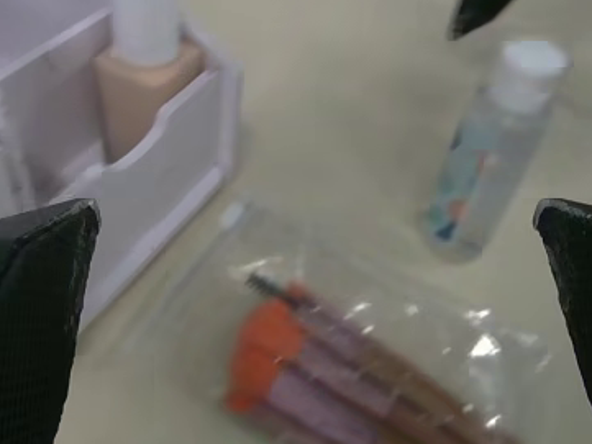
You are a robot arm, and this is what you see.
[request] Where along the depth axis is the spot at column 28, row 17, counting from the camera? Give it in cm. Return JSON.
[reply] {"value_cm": 28.9}
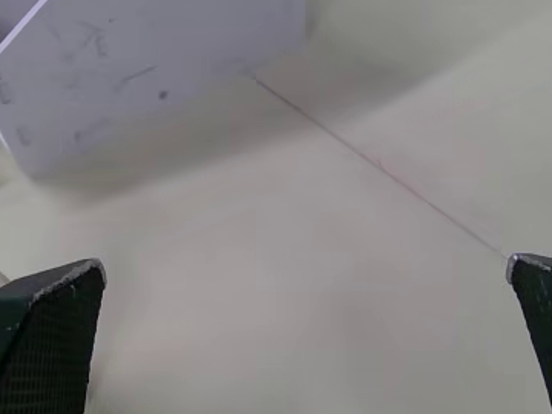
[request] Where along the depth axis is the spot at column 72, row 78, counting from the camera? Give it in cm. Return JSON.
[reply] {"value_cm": 29.7}
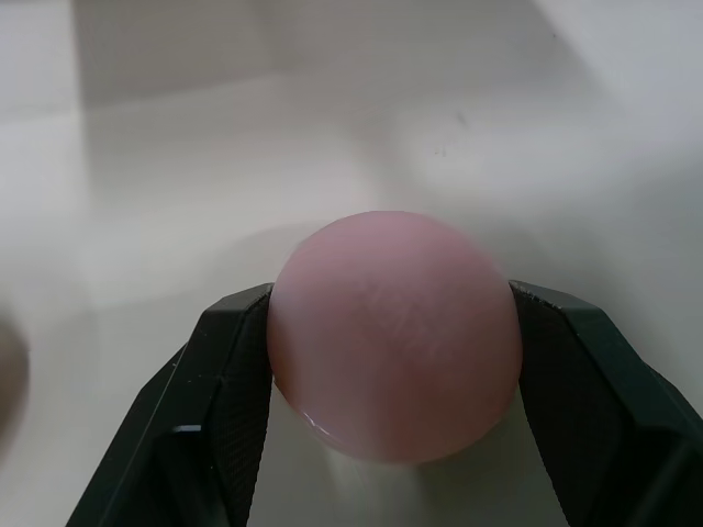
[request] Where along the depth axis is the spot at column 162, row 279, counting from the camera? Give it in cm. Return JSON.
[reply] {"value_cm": 10.7}
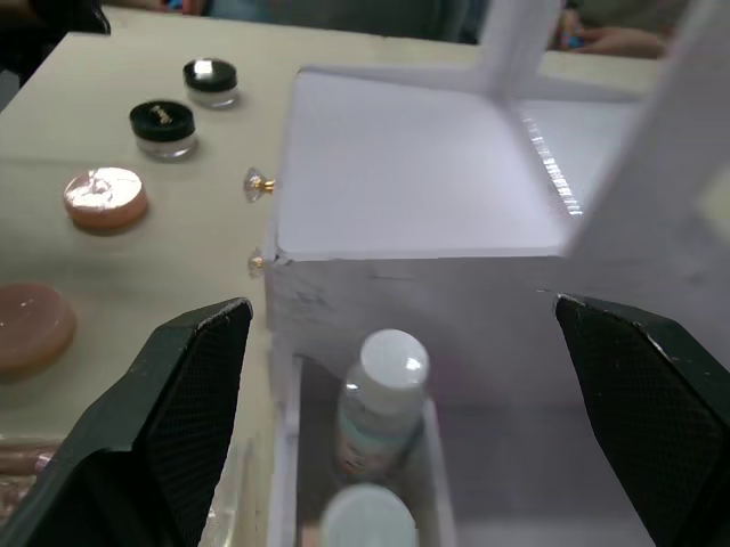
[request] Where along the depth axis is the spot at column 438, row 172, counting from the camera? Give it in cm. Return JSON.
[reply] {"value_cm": 19.8}
